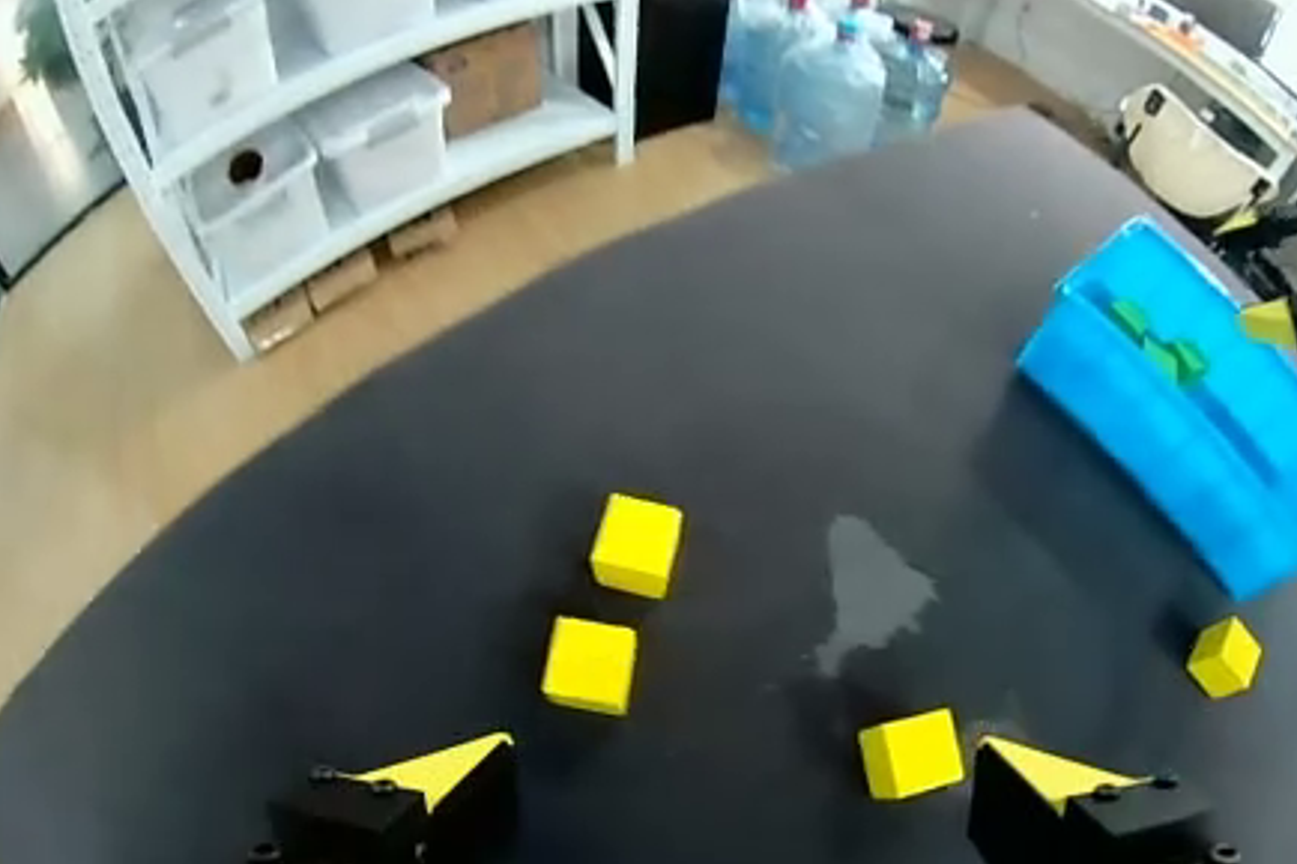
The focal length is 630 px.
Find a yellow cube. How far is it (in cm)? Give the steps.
Location: (638, 536)
Edges: (598, 536), (673, 555)
Size in the image = sqrt((673 - 598)^2 + (555 - 536)^2) = 77 px
True size: about 3.1 cm
Depth = focal length * true size / size in the image = 630 * 3.1 / 77 = 25.4 cm
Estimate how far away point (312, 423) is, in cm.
27.9
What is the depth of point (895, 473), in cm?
31.3
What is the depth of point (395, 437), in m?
0.283
